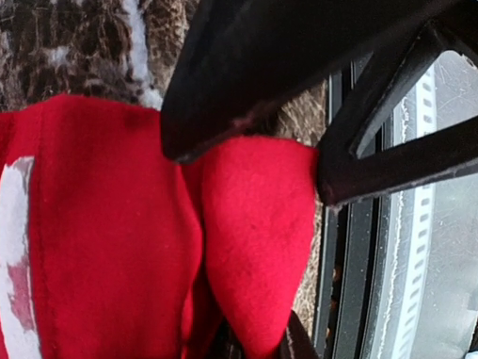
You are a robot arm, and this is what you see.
> How should the TCP move, along its own three axes, to reach the red cloth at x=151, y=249 in centimetres? Return JSON. Use signs: + is right and down and forward.
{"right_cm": -2.4, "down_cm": -3.8, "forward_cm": -1.0}
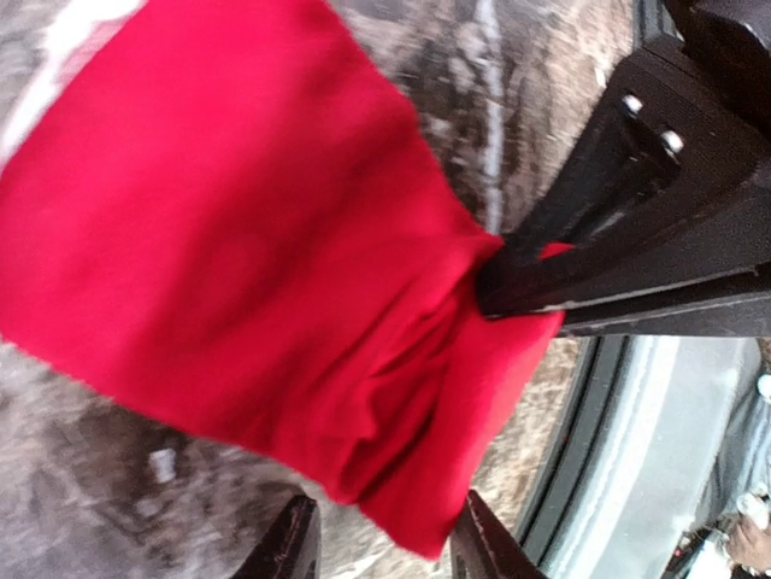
> How should the TCP move, along its own three axes, to reach the red cloth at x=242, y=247 in centimetres? Return JSON. Use signs: + is right and down and forward.
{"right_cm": -2.9, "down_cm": -5.9, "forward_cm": 1.5}
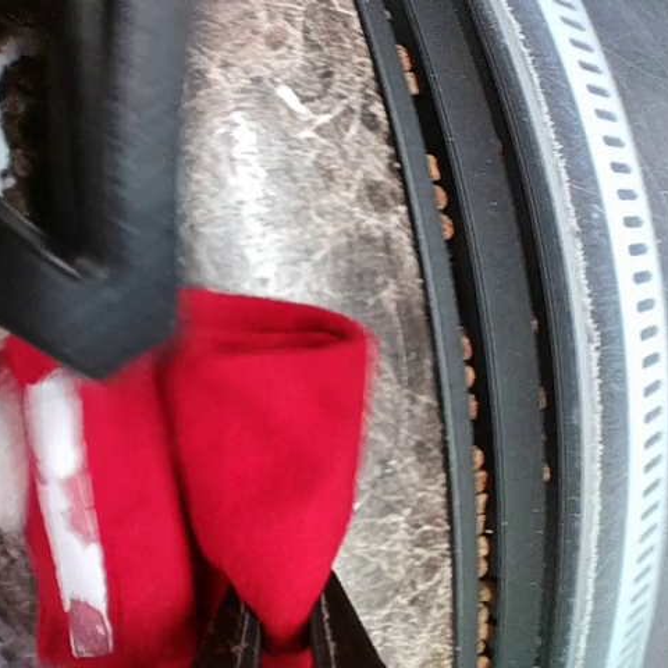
> How should the TCP move, along its own three axes, to reach the red cloth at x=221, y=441 in centimetres? Return JSON. Positive means right and down and forward.
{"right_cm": -1.0, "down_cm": -3.8, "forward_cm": 0.1}
